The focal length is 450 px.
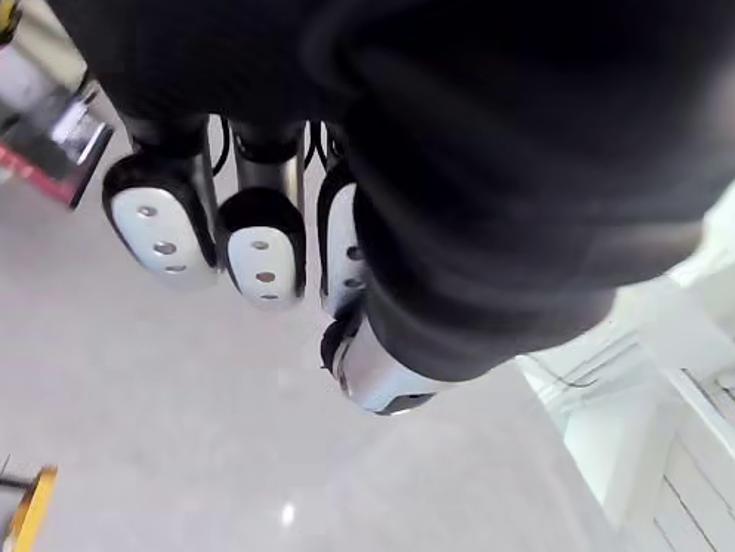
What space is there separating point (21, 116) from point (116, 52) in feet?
2.179

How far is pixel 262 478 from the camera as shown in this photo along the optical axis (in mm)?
679

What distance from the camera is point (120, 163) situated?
0.098 metres

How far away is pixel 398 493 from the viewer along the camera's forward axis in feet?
2.779

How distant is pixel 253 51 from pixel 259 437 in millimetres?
748

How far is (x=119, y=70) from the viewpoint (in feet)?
0.248

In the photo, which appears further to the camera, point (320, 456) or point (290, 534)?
point (320, 456)

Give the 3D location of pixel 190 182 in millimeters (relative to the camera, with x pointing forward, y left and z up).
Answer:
(103, 41, 21)

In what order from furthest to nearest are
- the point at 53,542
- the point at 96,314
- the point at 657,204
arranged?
the point at 96,314 > the point at 53,542 > the point at 657,204

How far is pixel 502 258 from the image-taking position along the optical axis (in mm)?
65

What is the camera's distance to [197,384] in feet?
2.383

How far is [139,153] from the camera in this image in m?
0.098

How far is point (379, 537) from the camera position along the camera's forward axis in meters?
0.744

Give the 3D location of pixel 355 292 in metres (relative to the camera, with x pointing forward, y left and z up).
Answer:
(0.110, 0.003, -0.004)

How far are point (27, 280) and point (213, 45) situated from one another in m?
0.760

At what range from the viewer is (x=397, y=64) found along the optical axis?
0.060 m

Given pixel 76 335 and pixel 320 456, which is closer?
pixel 76 335

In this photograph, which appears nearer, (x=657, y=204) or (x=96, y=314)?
(x=657, y=204)

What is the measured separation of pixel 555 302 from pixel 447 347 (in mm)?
20

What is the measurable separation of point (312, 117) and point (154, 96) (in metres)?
0.028

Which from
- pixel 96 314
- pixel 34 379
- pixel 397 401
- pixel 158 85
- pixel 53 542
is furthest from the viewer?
pixel 96 314

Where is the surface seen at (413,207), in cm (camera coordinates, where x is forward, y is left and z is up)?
(6.7, -0.7, 1.0)

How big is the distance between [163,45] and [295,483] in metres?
0.751
